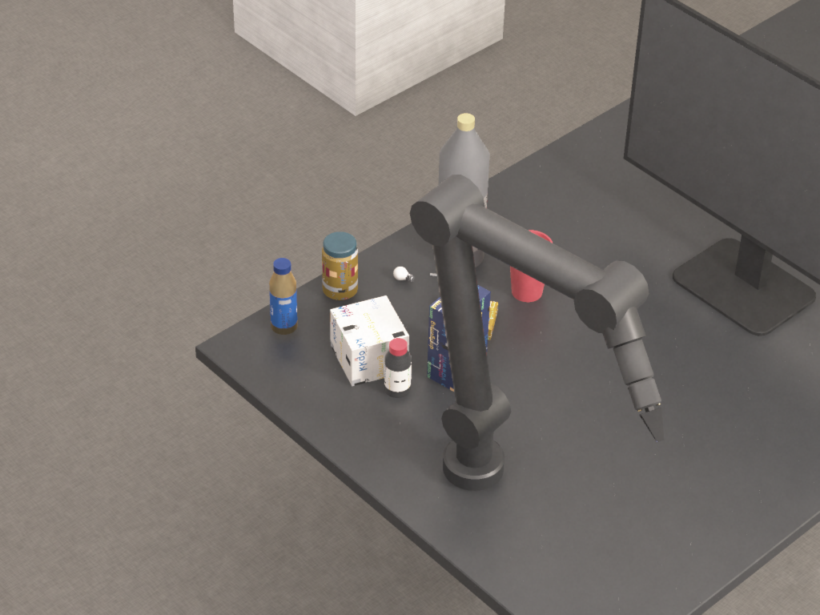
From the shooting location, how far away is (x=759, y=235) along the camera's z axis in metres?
3.430

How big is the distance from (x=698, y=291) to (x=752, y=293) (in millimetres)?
96

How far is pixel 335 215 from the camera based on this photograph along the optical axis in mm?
4722

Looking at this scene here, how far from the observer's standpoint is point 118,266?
4.573 meters

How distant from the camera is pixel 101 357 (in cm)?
434.7

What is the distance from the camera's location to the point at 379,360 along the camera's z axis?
3315 millimetres

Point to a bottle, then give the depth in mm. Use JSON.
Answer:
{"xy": [397, 369], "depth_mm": 3267}

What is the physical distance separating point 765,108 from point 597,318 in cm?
63.8

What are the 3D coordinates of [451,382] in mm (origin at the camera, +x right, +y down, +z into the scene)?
(70, 127, 3316)

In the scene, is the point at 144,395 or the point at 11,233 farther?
the point at 11,233

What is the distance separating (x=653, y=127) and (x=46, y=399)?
59.72 inches

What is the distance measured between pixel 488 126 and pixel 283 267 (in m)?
1.756

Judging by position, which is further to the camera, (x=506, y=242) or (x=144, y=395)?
(x=144, y=395)

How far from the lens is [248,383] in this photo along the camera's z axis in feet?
10.934

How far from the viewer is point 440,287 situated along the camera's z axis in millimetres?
2947

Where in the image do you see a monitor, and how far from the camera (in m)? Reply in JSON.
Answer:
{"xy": [731, 158], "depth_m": 3.396}

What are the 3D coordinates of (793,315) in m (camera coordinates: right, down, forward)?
(0.679, 0.015, 3.475)

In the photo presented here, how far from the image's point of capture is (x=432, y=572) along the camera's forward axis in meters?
3.912
